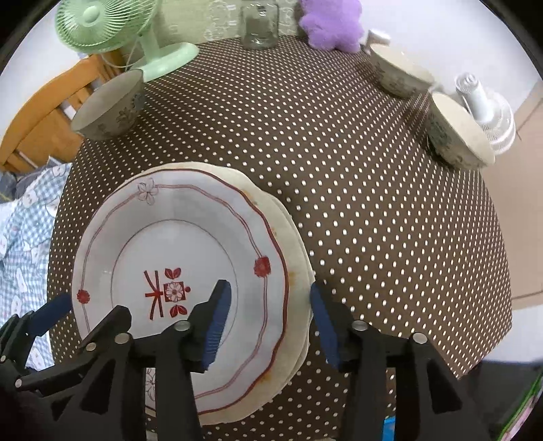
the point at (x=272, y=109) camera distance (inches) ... 9.0
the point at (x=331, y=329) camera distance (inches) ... 3.1
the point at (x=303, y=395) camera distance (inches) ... 5.1
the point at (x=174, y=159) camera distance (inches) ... 7.9
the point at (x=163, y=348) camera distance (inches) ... 2.4
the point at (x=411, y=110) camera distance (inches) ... 9.7
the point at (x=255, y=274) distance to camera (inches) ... 4.9
